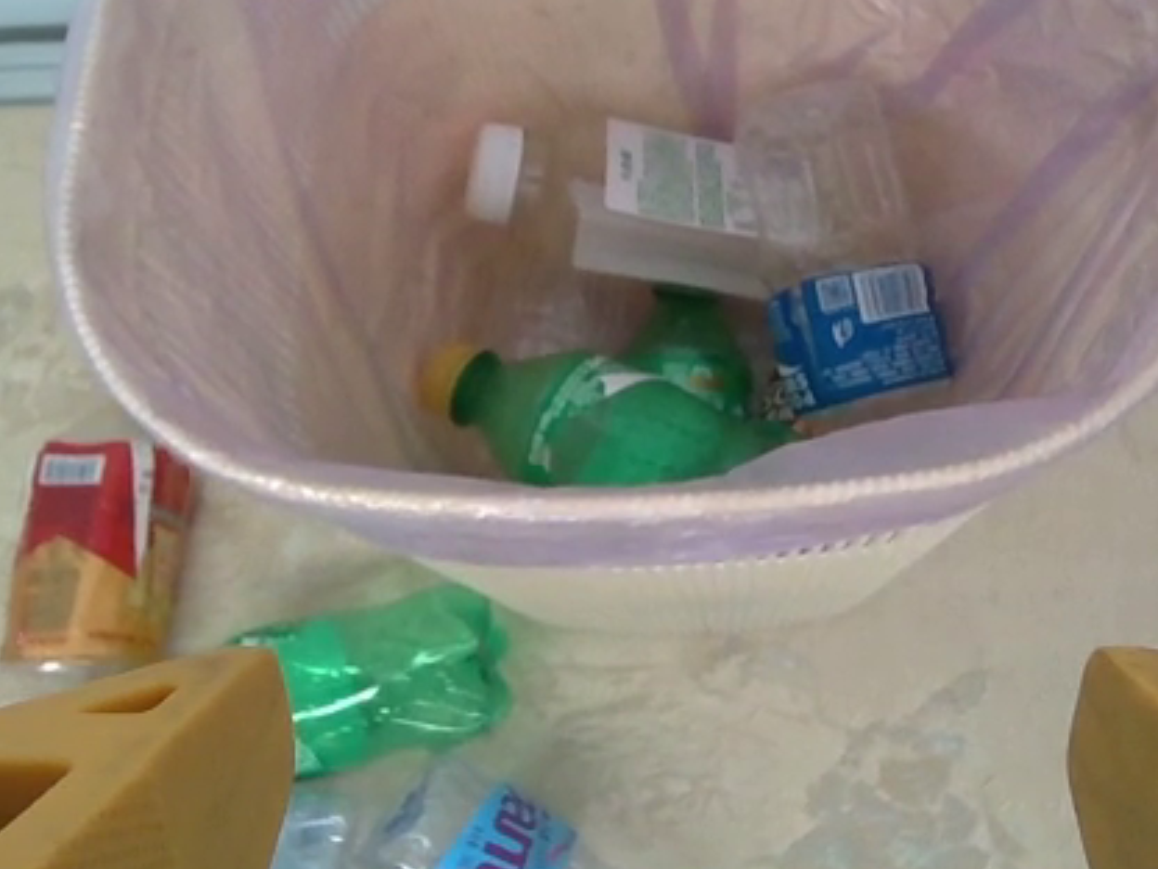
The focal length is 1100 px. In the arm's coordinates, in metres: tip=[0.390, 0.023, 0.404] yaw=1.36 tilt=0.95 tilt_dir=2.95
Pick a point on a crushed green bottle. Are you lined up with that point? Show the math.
Crushed green bottle: pixel (377, 664)
Going straight down, the gripper lands at: (708, 832)
Gap right in the picture ≈ -0.127 m
Gap up in the picture ≈ 0.057 m
Picture right, in the arm's axes = (cos(yaw), sin(yaw)) = (cos(1.36), sin(1.36)) = (0.209, 0.978)
Picture up, in the arm's axes = (-sin(yaw), cos(yaw)) = (-0.978, 0.209)
Move = gap right · picture right + gap up · picture up = -0.127 · (0.209, 0.978) + 0.057 · (-0.978, 0.209) = (-0.082, -0.112) m
Target = tip + move = (0.390, 0.023) + (-0.082, -0.112) = (0.308, -0.089) m
Length of the move = √((-0.082)² + (-0.112)²) = 0.139 m
Lined up (within 0.02 m)? 0.139 ≥ 0.02, so no
